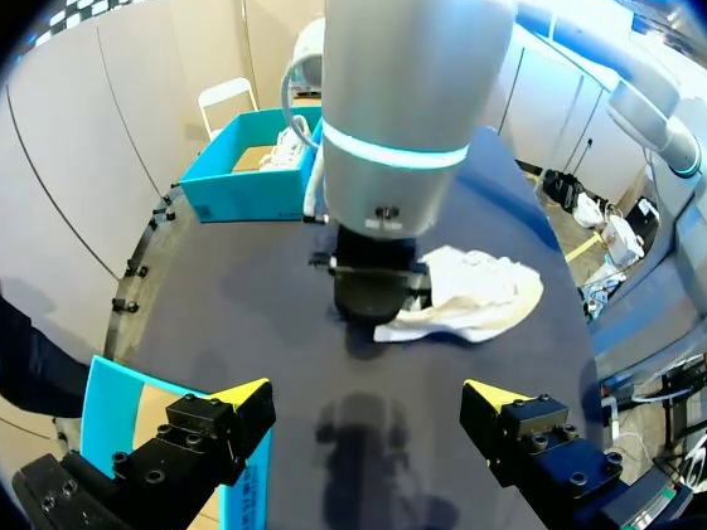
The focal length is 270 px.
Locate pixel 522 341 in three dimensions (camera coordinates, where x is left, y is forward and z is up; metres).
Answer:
(-0.315, 0.411, -0.140)

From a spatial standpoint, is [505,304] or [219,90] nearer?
[505,304]

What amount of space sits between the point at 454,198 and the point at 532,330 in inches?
14.94

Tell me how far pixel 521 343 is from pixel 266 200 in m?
0.589

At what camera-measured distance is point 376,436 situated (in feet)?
1.100

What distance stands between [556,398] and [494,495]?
212mm

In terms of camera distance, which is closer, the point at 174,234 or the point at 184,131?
the point at 174,234

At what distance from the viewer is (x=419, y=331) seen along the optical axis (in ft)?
1.239

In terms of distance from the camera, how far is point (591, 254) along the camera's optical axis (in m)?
1.535

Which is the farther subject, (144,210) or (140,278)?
(144,210)

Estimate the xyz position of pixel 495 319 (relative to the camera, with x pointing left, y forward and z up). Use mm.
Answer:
(-209, 347, -78)

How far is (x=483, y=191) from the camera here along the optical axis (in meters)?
0.662

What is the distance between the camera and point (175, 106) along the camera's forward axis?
66.05 inches

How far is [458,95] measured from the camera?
96 mm

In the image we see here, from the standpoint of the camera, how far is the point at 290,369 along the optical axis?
40.0 cm

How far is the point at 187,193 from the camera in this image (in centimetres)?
52.1

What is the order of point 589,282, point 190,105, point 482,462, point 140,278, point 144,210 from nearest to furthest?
point 482,462
point 589,282
point 140,278
point 144,210
point 190,105

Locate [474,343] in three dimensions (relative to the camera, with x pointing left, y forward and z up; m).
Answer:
(-0.211, 0.417, -0.135)

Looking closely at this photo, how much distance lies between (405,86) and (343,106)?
34 mm

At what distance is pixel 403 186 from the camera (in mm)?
146

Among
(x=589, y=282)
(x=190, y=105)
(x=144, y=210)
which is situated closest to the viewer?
(x=589, y=282)

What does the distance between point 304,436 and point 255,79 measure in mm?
2960

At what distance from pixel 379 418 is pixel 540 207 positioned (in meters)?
0.719
